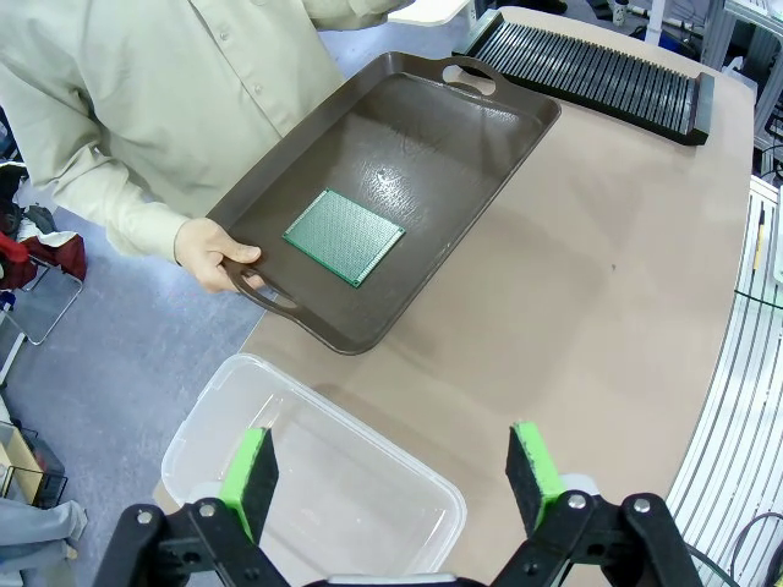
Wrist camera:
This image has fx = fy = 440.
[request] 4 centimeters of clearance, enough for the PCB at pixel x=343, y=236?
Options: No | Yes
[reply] No
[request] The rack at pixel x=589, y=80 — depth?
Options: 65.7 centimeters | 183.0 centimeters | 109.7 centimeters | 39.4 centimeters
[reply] 65.7 centimeters
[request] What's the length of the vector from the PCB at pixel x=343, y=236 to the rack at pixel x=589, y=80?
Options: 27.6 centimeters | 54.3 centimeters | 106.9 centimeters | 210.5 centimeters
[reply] 54.3 centimeters
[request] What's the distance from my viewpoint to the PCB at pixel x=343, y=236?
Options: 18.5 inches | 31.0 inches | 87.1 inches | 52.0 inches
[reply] 18.5 inches
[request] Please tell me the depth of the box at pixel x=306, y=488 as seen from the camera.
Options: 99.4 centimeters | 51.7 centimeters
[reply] 51.7 centimeters
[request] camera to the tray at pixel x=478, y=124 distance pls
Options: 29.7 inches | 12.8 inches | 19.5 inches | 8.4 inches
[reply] 19.5 inches
